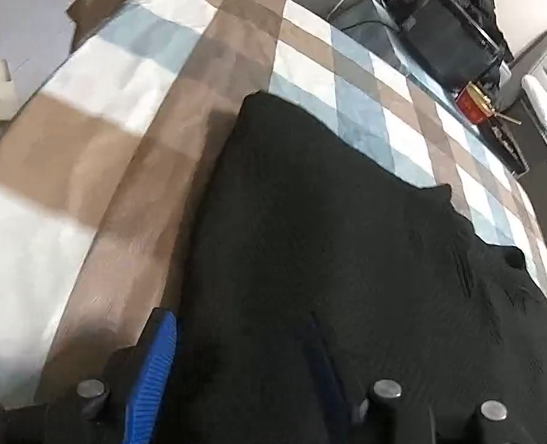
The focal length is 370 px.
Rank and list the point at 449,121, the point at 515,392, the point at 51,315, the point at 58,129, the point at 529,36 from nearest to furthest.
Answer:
the point at 51,315 < the point at 58,129 < the point at 515,392 < the point at 449,121 < the point at 529,36

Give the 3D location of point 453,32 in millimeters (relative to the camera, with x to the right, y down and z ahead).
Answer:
(555, -565, 908)

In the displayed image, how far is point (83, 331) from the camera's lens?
132 mm

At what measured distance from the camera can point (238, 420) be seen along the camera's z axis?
0.438 feet

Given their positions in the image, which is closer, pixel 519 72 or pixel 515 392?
pixel 515 392

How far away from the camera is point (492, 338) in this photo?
26.9 cm

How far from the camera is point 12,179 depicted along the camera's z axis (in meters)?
0.142

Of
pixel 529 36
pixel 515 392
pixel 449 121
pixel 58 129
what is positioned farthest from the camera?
pixel 529 36

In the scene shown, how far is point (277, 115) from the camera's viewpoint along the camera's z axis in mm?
239

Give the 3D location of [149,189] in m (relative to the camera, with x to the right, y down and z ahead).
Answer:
(-0.064, -0.017, 0.184)

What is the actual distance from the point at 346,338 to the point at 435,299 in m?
0.100

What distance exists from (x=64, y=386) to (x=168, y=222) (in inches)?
3.74

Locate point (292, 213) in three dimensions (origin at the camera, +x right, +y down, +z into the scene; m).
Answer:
(0.011, -0.005, 0.207)

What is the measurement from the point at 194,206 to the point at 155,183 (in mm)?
25

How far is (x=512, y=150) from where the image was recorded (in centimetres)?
117.8

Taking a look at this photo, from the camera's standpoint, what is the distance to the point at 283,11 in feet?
1.328

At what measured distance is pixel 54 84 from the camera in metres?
0.180

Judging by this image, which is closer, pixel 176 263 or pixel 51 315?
pixel 51 315

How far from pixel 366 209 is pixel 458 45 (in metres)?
0.996

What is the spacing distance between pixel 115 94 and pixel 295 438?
0.211m

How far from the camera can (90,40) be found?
0.211m

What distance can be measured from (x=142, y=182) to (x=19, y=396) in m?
0.121
